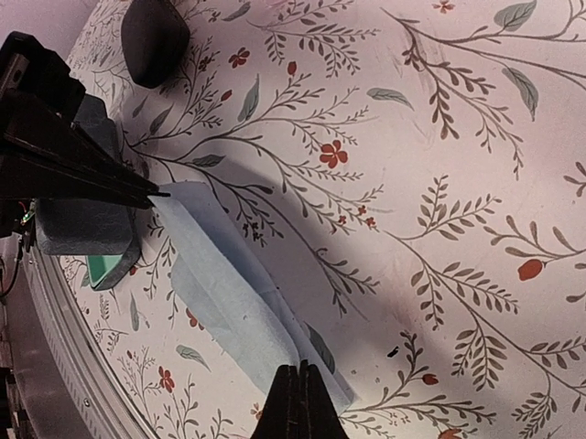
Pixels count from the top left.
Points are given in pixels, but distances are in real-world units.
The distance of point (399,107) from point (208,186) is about 117 millimeters.
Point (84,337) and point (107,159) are 243 millimeters apart.
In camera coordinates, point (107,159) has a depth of 122 millimeters.
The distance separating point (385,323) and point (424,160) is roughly 71 millimeters.
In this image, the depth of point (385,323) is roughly 124 millimeters.
